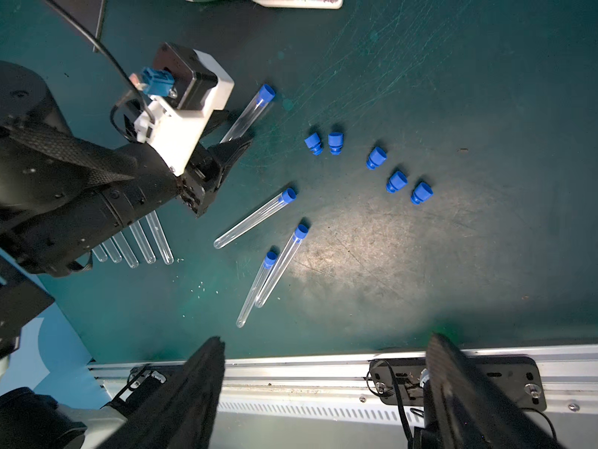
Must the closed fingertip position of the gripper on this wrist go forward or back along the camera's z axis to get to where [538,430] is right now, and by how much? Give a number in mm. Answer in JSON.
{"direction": "back", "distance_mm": 40}

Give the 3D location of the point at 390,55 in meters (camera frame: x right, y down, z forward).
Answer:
(0.086, -0.148, 0.221)

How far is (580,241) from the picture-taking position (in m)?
0.213

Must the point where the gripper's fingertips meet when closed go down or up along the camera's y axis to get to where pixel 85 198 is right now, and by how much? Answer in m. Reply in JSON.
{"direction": "up", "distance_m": 0.064}

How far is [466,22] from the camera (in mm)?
190

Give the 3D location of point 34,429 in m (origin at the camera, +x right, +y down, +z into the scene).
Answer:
(-0.328, 0.238, 0.364)

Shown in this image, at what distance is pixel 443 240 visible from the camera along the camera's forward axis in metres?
0.263

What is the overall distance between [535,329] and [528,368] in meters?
0.046

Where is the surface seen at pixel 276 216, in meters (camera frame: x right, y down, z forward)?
(-0.028, -0.012, 0.340)

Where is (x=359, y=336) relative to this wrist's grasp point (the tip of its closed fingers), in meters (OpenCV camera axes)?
(0.074, 0.101, 0.264)

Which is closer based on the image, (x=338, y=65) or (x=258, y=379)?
(x=338, y=65)

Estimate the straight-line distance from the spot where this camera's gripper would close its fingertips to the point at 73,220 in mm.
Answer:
203

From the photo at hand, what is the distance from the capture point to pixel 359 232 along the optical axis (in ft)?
0.986

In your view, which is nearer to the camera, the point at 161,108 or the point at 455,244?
the point at 161,108

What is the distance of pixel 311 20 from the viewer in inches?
9.35

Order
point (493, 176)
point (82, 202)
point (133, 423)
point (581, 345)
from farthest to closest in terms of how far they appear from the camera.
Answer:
point (581, 345)
point (493, 176)
point (82, 202)
point (133, 423)

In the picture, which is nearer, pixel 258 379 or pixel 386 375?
pixel 386 375

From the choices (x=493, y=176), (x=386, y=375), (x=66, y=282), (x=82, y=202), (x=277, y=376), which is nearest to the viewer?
(x=82, y=202)

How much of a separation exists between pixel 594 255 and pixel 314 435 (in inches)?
19.48

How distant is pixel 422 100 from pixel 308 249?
209 millimetres

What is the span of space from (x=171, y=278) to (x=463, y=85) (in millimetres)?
507

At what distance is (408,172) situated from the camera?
25.3cm

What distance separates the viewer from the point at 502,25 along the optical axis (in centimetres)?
18.2

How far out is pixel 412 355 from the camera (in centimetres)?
33.2

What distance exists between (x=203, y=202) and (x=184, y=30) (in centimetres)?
19.7

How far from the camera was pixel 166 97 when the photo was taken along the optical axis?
198mm

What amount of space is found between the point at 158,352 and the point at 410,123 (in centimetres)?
65.6
